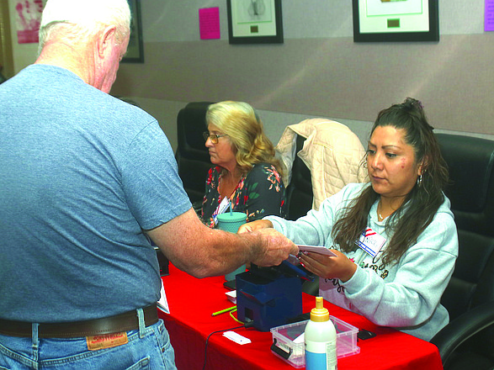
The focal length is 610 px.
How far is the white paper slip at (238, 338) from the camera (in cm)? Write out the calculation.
Edges: (224, 332), (248, 343)
True span: about 7.5 cm
Span in pixels = sqrt((248 - 224)^2 + (343 - 332)^2) = 26 px
Depth = focal length * true span / span in pixels = 610 * 7.5 / 26 = 176.0 cm
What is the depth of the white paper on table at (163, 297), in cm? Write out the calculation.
Edges: (162, 279), (169, 313)
True span: about 9.9 cm
Span in pixels = sqrt((169 - 162)^2 + (313 - 279)^2) = 35 px
Depth = focal length * true span / span in pixels = 610 * 9.9 / 35 = 172.5 cm
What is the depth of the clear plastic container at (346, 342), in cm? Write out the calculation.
Edges: (270, 350), (358, 330)
True span: about 23.3 cm
Span in pixels = sqrt((358 - 270)^2 + (350 - 330)^2) = 90 px
Depth = focal length * true span / span in pixels = 610 * 23.3 / 90 = 157.9 cm
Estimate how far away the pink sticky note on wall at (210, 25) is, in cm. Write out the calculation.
Edges: (208, 7), (210, 39)
True span: about 22.1 cm
Span in pixels = sqrt((210 - 208)^2 + (39 - 7)^2) = 32 px
Depth = focal length * true span / span in pixels = 610 * 22.1 / 32 = 421.3 cm
